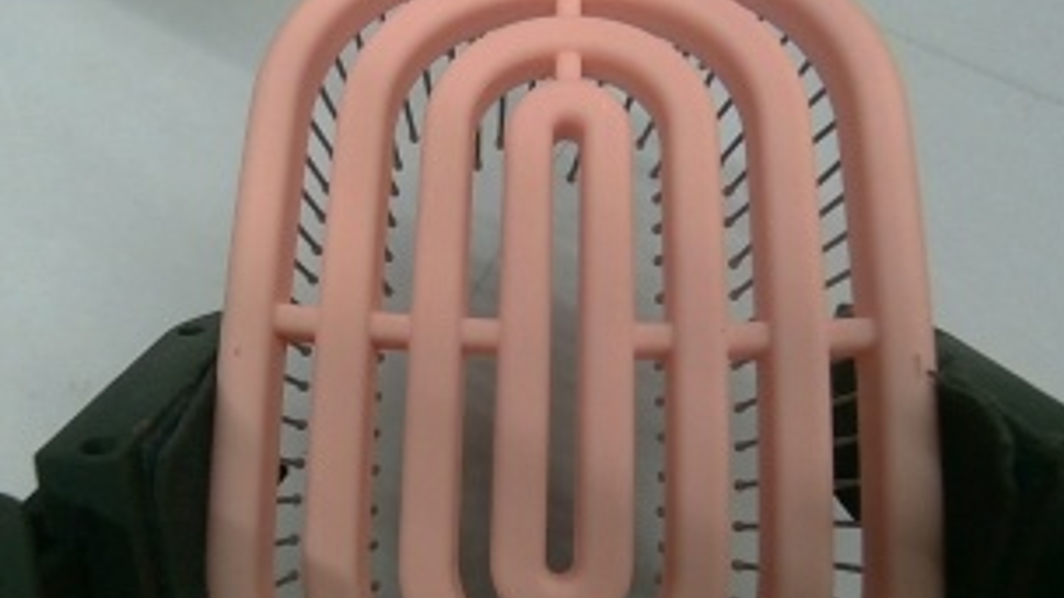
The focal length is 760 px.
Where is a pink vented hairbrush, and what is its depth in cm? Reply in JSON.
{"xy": [614, 351], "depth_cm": 7.3}
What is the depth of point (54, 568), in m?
0.060
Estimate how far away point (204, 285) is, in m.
0.148
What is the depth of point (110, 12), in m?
0.171
